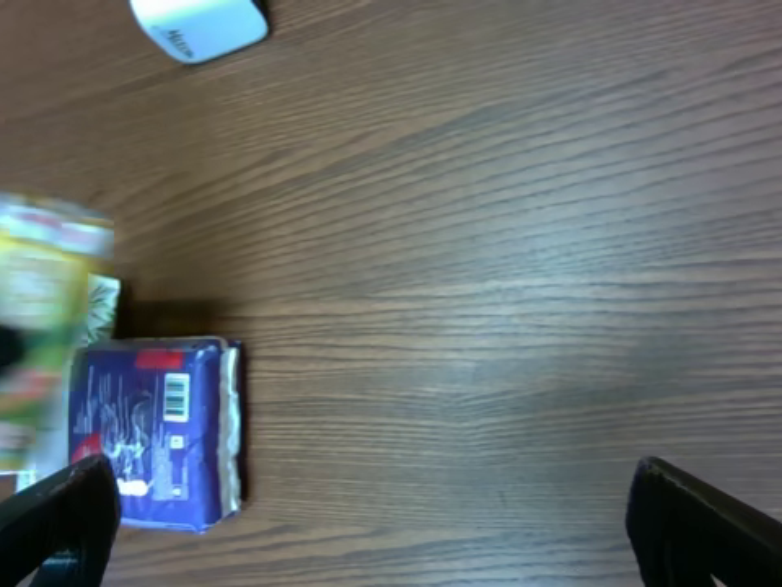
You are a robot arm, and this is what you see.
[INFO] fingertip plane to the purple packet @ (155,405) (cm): 23.2
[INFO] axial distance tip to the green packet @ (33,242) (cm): 16.5
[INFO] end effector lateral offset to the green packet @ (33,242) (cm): left: 16.2
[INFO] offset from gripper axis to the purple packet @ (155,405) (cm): left: 15.3 and down: 15.6
